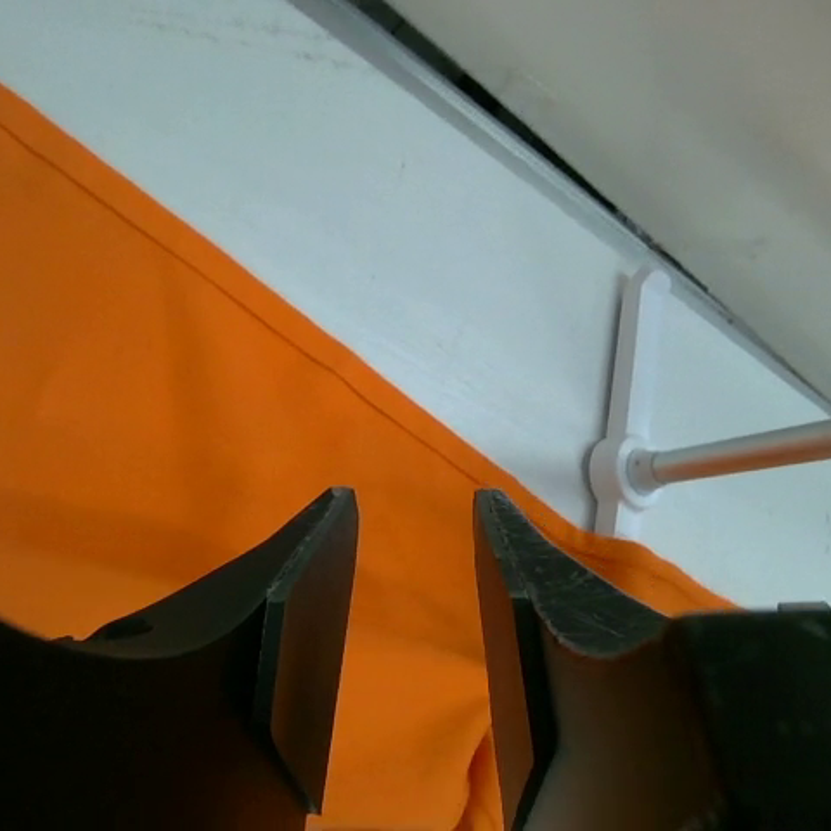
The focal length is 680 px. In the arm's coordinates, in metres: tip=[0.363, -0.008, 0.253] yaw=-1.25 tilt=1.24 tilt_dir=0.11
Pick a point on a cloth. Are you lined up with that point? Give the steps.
Cloth: pixel (108, 411)
Spot straight below the gripper: (182, 572)
Offset right in the image ≈ -0.045 m
Offset up in the image ≈ 0.079 m
Image right, in the arm's axes = (cos(yaw), sin(yaw)) = (cos(-1.25), sin(-1.25)) = (0.315, -0.949)
Image up, in the arm's axes = (-sin(yaw), cos(yaw)) = (0.949, 0.315)
Move = offset right * image right + offset up * image up = -0.045 * (0.315, -0.949) + 0.079 * (0.949, 0.315) = (0.061, 0.068) m
Goal = tip + move = (0.363, -0.008) + (0.061, 0.068) = (0.424, 0.060) m
Distance to move = sqrt(0.061^2 + 0.068^2) = 0.091 m
Lined up (within 0.02 m)? 0.091 >= 0.02, so no
